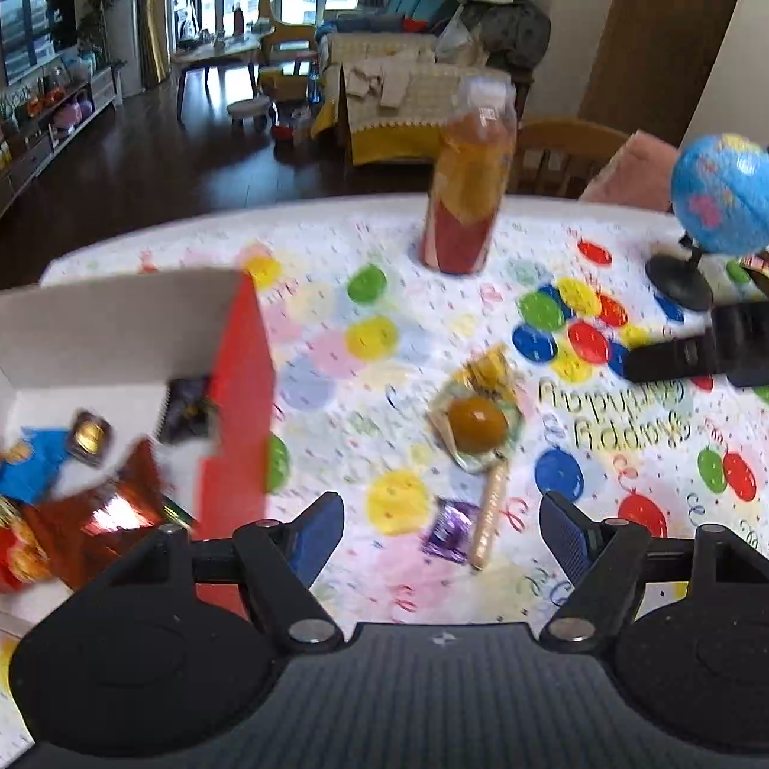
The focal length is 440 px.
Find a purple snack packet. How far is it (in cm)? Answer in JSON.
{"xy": [448, 538], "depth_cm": 27.1}
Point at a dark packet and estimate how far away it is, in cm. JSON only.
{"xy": [186, 417], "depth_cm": 26.6}
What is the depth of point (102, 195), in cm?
168.5
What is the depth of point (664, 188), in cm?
74.3
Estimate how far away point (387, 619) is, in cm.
23.8
